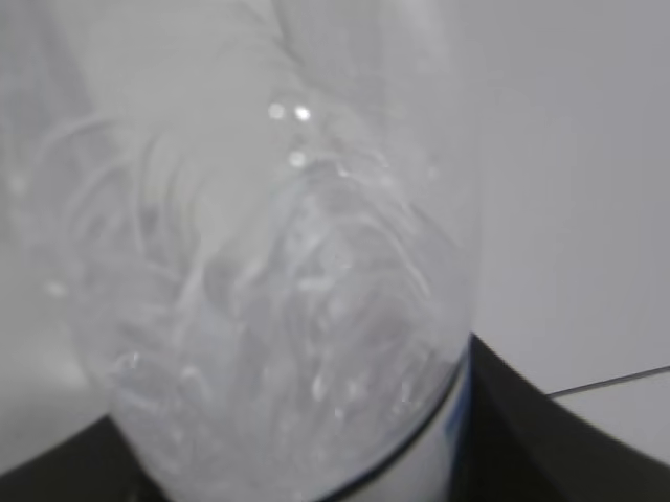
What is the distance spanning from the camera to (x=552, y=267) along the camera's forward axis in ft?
1.12

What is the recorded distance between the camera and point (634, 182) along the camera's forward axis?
1.039 feet

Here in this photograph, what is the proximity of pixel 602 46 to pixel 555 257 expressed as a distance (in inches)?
5.35

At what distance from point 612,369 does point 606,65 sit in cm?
19.1

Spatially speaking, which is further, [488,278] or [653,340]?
[488,278]

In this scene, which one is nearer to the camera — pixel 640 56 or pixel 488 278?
pixel 640 56

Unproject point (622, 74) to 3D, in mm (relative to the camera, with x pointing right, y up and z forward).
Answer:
(175, 97, 319)

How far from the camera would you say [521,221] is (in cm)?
35.1

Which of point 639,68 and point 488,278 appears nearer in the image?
point 639,68

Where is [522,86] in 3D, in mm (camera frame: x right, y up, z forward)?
(124, 98, 345)

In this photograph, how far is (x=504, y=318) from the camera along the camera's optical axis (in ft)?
1.18

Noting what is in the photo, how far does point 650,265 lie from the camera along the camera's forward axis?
1.029ft

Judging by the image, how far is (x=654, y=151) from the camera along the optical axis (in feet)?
1.02

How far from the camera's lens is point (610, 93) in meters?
0.32

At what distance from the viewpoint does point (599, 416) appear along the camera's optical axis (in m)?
0.33

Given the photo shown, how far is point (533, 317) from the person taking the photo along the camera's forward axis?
34.9 cm

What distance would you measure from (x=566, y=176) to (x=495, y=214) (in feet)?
0.17

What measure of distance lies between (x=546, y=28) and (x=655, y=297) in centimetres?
18.3

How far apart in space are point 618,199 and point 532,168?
0.06 m

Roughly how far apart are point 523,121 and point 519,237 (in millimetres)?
78

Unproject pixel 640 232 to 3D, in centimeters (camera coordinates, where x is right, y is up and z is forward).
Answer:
(18.5, 0.0, 31.6)
